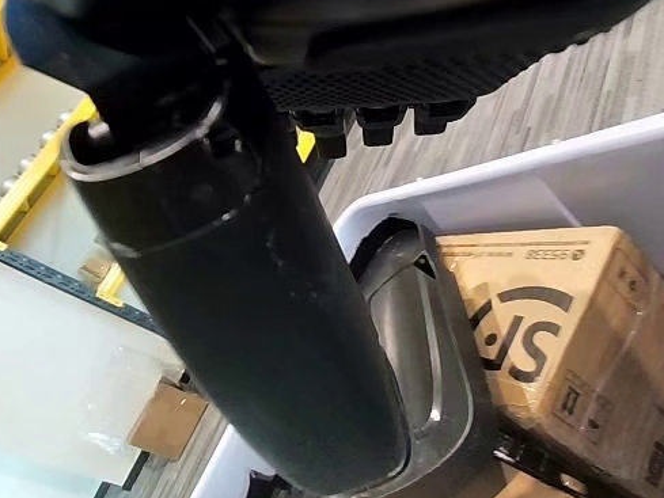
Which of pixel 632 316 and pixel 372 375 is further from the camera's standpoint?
pixel 632 316

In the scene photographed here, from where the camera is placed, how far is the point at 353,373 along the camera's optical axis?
0.071 meters

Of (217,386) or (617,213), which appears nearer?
(217,386)

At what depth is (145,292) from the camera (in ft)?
0.189

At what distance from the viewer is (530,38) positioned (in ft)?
0.173

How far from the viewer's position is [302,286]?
6.1 cm

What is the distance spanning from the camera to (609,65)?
0.982 metres

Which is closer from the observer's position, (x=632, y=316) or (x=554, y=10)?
(x=554, y=10)

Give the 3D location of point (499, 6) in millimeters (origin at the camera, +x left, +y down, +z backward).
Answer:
(-19, -28, -48)

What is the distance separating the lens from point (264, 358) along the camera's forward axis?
2.52 inches

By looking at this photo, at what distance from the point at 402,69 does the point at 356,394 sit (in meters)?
0.054

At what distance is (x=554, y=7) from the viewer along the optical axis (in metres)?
0.048

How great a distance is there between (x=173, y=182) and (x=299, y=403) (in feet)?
0.137

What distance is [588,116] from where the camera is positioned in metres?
0.949

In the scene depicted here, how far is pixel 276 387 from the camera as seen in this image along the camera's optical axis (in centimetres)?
6.7

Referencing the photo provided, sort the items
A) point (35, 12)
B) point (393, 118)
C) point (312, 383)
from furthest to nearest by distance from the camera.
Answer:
point (393, 118)
point (312, 383)
point (35, 12)

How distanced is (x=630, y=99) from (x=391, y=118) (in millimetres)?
1033

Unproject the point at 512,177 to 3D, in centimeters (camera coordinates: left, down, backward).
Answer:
(-12.3, -4.9, -28.1)

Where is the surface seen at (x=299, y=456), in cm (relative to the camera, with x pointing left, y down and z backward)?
(0.6, 3.9, -7.7)

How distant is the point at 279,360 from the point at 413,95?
0.050 m

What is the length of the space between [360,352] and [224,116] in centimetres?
4.4

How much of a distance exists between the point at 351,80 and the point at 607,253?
0.805ft

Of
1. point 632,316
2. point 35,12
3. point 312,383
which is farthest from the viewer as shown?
point 632,316
